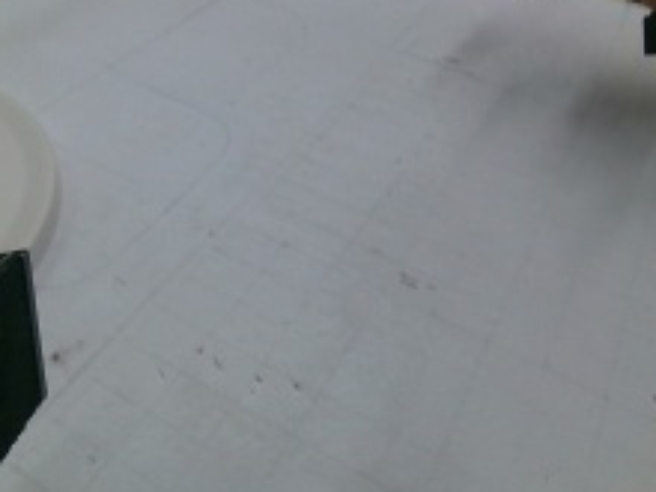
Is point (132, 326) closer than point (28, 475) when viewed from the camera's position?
No

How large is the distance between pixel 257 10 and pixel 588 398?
32.7 cm

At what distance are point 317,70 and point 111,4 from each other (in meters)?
0.149

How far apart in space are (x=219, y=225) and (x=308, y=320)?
65 millimetres

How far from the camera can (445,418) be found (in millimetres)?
240

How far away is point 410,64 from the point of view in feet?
1.378

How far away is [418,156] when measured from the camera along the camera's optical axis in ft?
1.151

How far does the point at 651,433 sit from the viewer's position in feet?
0.819

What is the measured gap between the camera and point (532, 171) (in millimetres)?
357

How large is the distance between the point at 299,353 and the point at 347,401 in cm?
2.6

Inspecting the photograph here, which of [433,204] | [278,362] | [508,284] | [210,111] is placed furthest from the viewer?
[210,111]

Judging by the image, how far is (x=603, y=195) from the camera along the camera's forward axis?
0.351 m

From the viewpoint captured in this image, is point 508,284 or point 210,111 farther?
point 210,111

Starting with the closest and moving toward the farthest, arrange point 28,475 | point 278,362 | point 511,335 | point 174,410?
point 28,475
point 174,410
point 278,362
point 511,335

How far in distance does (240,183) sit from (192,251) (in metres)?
0.052

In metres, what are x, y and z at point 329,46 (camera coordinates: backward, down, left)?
(-0.422, -0.130, -0.001)

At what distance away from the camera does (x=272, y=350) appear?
0.248 meters

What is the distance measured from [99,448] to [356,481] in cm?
8.6

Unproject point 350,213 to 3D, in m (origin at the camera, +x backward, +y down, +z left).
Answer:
(-0.310, -0.016, -0.010)

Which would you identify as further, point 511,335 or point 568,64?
point 568,64

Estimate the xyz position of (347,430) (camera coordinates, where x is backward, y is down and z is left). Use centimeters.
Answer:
(-23.0, 6.5, -0.7)

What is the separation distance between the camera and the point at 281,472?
0.214 metres

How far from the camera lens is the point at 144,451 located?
21.1 centimetres
